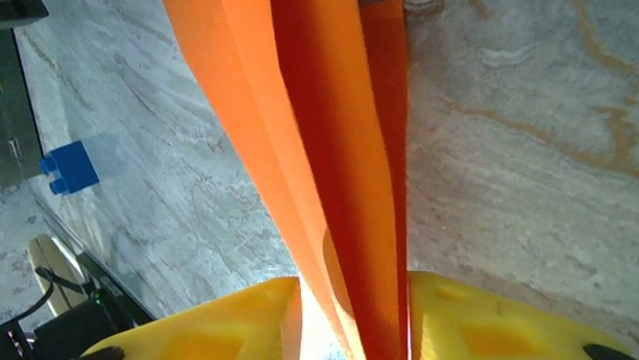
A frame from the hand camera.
Query: The gripper must shift which way to line up with the small blue cube, left or right?
Result: Left.
Query: How far should I advance the hand so its fingertips are level with the small blue cube?
Result: 19.9 centimetres.
Query: Please estimate the fingertips' distance from the orange paper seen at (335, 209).
Result: 2.2 centimetres.
